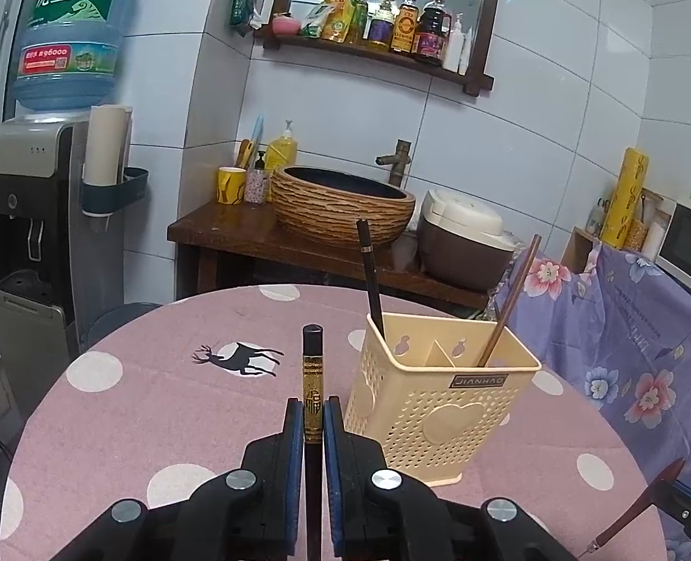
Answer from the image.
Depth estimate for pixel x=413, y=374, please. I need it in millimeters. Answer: 231 mm.
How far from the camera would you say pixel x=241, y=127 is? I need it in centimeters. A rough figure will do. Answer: 114 cm.
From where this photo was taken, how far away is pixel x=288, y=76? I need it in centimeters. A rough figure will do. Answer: 108 cm.
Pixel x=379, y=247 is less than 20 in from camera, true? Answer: No.
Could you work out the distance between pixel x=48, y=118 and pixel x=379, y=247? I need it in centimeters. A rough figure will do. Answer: 86 cm.
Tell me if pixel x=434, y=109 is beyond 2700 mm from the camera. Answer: No.
